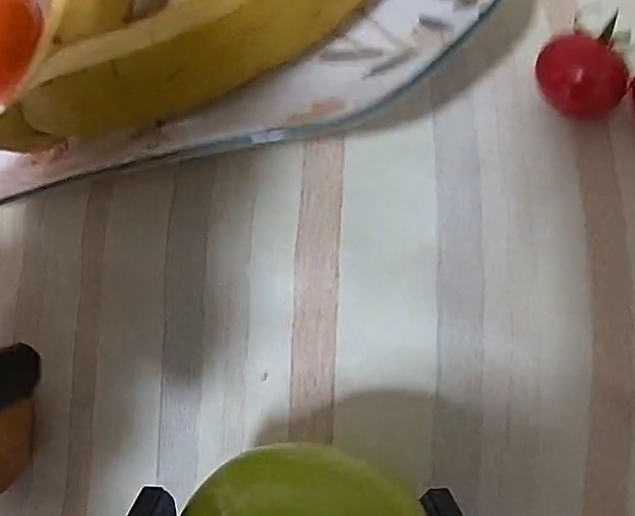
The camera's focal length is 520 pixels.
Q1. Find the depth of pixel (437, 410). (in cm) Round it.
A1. 13 cm, roughly.

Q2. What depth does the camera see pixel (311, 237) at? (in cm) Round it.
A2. 16 cm.

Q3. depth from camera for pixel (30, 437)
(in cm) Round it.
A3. It's roughly 17 cm from the lens.

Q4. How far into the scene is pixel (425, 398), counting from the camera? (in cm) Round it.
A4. Looks like 13 cm.

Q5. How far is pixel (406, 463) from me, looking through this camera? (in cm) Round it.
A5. Maybe 13 cm.

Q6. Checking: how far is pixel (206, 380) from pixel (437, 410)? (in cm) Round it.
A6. Around 7 cm, point to point.

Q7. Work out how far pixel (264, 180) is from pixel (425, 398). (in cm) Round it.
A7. It comes to 8 cm.

